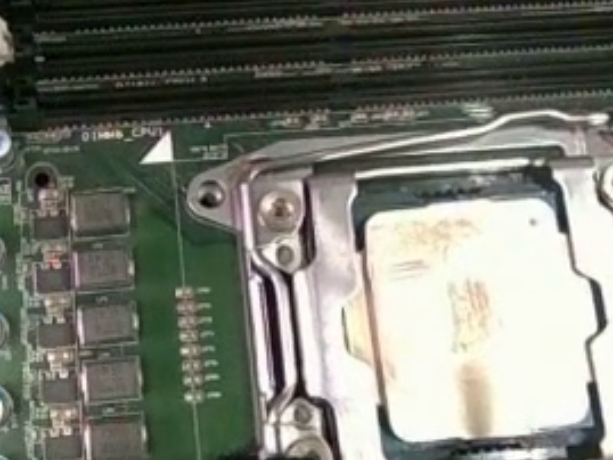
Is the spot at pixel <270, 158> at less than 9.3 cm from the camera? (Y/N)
N
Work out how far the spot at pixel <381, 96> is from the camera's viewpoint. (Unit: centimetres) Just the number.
18.5
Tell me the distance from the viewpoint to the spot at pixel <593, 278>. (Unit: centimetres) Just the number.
18.2
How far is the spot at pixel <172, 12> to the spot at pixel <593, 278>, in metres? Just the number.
0.097
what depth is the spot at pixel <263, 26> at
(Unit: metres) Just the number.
0.183
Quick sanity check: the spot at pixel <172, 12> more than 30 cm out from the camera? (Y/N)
N
